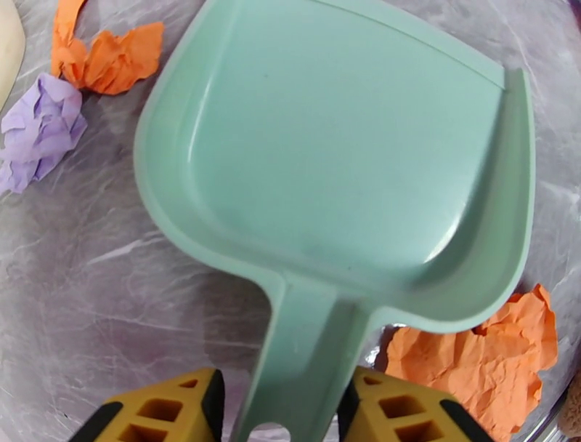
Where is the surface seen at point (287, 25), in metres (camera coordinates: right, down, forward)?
(0.002, -0.083, 0.105)

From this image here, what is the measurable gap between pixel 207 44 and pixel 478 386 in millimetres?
181

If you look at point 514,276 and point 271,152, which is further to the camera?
point 271,152

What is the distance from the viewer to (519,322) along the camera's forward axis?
10.1 centimetres

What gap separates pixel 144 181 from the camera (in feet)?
0.27

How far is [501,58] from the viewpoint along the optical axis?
10.3 centimetres

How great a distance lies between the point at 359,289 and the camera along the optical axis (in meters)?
0.11

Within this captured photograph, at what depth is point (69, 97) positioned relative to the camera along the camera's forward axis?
0.10 meters

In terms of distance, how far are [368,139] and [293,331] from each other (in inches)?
2.90

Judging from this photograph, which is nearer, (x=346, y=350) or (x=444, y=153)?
(x=346, y=350)

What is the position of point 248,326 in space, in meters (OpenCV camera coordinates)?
(-0.014, 0.038, 0.113)

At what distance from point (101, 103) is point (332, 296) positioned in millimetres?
124

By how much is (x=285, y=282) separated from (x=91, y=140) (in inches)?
4.15

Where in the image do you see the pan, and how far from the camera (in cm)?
[340, 145], 10.8 cm

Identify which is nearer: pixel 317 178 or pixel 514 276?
pixel 514 276

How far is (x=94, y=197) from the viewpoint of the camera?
0.11m

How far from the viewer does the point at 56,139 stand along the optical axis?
93mm

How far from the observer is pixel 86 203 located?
0.367 feet
